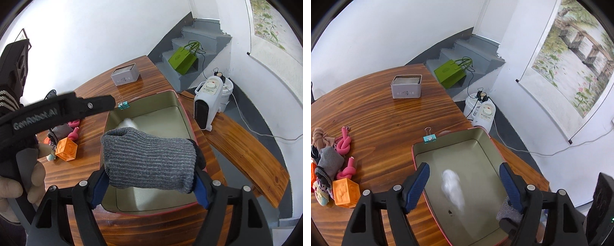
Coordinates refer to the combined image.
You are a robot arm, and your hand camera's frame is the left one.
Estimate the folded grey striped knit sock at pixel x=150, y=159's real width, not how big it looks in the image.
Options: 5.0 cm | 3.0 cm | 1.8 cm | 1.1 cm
5.0 cm
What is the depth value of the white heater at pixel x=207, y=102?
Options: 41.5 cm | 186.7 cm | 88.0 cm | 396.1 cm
41.5 cm
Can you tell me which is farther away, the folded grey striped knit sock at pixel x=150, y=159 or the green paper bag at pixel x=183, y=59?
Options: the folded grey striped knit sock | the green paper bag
the green paper bag
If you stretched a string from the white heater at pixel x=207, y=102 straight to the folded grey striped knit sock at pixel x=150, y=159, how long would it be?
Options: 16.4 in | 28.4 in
16.4 in
